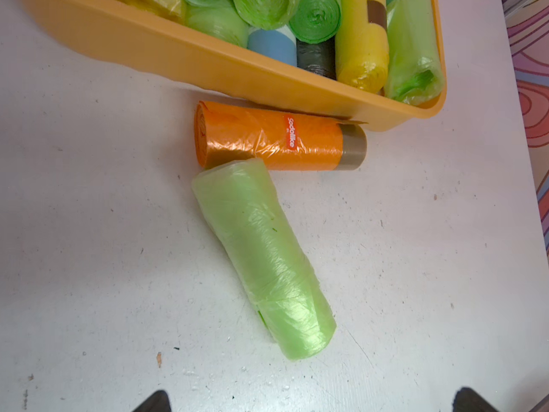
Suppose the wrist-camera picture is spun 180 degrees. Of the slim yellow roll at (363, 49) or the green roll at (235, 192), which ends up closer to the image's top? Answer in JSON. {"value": "the green roll"}
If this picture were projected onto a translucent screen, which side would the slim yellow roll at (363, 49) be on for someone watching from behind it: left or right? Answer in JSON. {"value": "left"}
